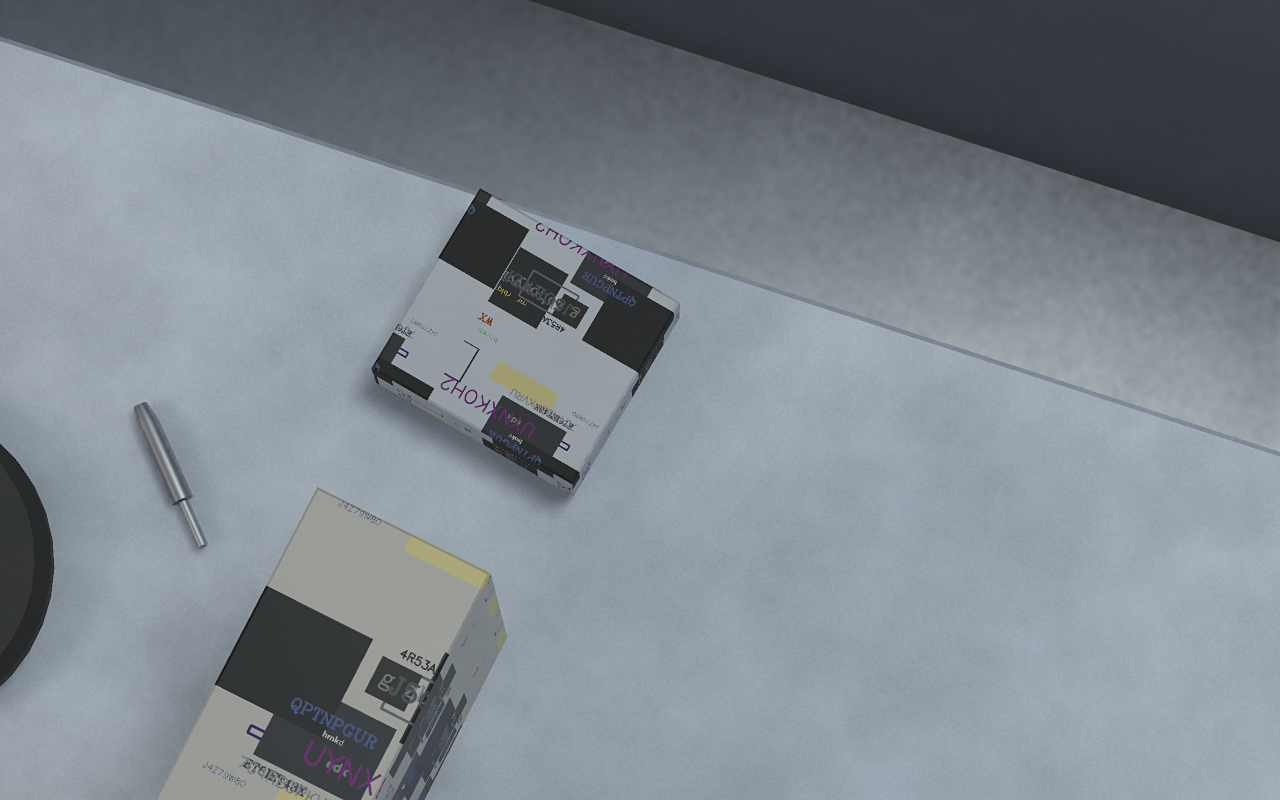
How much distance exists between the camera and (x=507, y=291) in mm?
1497

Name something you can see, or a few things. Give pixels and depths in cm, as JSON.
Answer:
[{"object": "plug", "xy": [168, 468], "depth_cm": 150.9}]

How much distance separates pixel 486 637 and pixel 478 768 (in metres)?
0.084

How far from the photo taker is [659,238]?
2297 millimetres

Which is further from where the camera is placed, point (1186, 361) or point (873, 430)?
point (1186, 361)

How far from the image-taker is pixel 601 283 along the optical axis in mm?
1498

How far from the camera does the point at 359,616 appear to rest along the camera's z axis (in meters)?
1.339

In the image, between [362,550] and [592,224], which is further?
[592,224]

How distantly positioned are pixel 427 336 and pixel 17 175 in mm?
161

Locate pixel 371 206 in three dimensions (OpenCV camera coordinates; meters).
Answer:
(-0.094, -0.068, 1.533)

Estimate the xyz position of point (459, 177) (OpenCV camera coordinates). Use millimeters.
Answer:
(-95, -117, 2303)

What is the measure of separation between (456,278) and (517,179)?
80.8 cm

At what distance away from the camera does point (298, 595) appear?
1340mm

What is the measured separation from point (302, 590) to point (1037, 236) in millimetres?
1016

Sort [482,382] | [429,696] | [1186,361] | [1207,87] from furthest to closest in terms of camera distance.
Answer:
[1186,361]
[1207,87]
[482,382]
[429,696]

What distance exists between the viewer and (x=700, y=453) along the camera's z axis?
4.980 feet

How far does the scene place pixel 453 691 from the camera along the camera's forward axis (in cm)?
140.9

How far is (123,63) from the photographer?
2313 mm
